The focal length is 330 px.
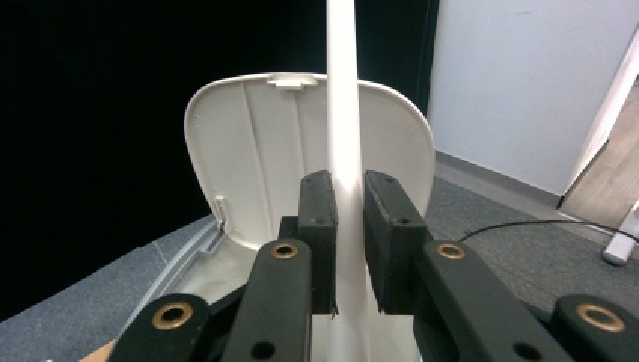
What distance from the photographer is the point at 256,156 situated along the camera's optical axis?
0.740 ft

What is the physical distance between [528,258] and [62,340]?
175.9 cm

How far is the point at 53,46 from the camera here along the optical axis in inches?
34.27

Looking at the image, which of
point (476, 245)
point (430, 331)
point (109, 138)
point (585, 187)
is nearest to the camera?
point (430, 331)

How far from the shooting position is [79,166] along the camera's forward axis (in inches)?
40.29

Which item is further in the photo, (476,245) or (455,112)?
(455,112)

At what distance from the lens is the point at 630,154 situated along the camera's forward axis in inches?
73.23

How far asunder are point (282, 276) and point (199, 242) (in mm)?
215

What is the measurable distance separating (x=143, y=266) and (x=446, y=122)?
5.368 ft

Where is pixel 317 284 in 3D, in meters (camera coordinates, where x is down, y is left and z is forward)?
(0.025, 0.000, 0.079)

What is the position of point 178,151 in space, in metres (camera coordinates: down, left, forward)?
(-0.107, 0.521, 1.213)

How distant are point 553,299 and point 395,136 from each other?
1312 mm

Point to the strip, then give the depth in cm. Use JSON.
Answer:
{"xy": [342, 113], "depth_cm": 11.7}

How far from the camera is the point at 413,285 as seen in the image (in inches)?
2.98

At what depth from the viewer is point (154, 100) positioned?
3.551 ft

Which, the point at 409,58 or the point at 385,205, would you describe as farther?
the point at 409,58

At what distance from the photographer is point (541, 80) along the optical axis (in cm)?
136.0

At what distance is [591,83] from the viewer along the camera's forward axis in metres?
1.249
